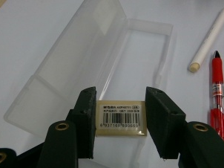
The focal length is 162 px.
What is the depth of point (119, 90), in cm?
21.5
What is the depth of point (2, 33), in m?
0.30
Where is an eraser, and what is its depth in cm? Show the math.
Location: (122, 120)
Endpoints: (121, 100), (121, 135)
Span in the image = 135 − 100 = 35 px
Physical span ≈ 2.0 cm
Distance = focal length × physical span ÷ span in the image = 162 × 2.0 ÷ 35 = 9.3 cm
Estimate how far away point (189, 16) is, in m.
0.27
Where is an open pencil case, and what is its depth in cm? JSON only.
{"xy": [98, 71], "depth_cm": 21.7}
